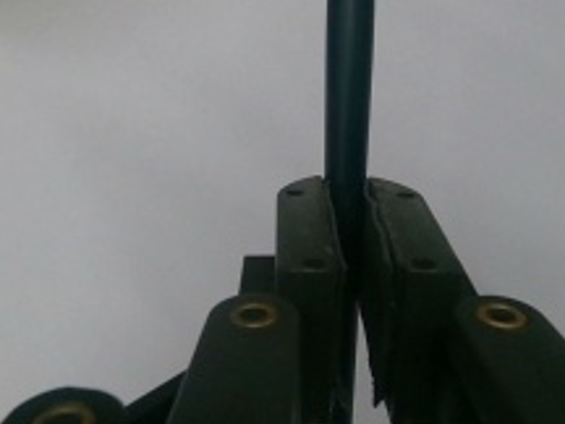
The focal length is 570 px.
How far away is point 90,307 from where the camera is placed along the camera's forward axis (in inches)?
6.74

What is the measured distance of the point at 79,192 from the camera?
19.0 cm

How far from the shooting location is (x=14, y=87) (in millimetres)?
214

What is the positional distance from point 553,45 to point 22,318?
7.96 inches

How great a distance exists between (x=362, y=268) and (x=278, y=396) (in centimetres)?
3.8

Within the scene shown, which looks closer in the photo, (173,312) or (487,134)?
(173,312)

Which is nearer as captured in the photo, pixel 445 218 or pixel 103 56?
pixel 445 218

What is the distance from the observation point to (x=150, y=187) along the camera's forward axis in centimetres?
19.0

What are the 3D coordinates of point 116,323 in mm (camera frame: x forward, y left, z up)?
(168, 49, -33)

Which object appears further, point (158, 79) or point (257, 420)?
point (158, 79)

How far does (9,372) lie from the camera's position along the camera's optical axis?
164mm

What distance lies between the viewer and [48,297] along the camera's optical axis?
17.4 cm

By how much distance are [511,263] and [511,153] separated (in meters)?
0.039

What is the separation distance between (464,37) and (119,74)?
0.129 meters

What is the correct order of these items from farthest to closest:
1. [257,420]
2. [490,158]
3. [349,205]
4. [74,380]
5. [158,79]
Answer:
[158,79]
[490,158]
[74,380]
[349,205]
[257,420]

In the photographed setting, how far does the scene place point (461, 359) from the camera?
0.064 meters

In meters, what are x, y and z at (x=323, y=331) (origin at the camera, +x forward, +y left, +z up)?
(0.074, -0.005, -0.015)

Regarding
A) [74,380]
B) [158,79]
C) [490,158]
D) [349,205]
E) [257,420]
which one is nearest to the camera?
[257,420]

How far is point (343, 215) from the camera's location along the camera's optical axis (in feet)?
0.297

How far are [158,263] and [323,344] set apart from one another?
11.1 cm

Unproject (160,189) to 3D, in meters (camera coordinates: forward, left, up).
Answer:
(0.189, 0.040, 0.007)

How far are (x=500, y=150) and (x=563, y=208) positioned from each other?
27 mm

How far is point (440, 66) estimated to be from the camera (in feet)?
0.671
